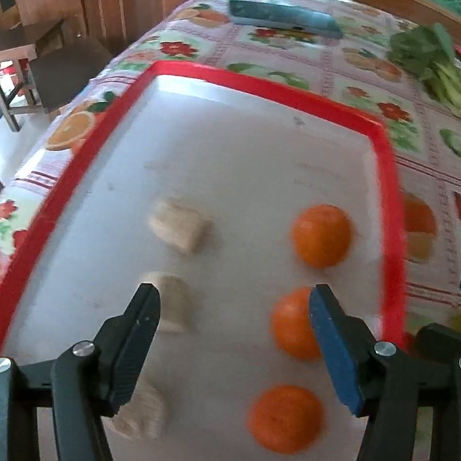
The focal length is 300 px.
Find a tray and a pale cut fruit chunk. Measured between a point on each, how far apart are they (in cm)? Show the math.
Tray: pixel (250, 152), depth ≈ 21.4 cm
Pale cut fruit chunk: pixel (179, 225), depth ≈ 15.4 cm
Gap across the image ≈ 6.3 cm
Depth gap = 21.4 − 15.4 = 6.0 cm
Distance = √(gap across the image² + depth gap²) = √(6.3² + 6.0²) = 8.7 cm
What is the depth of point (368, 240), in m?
0.186
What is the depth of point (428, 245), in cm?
19.4
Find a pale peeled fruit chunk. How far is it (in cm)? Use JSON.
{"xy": [140, 418], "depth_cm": 10.0}
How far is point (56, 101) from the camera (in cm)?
66.0
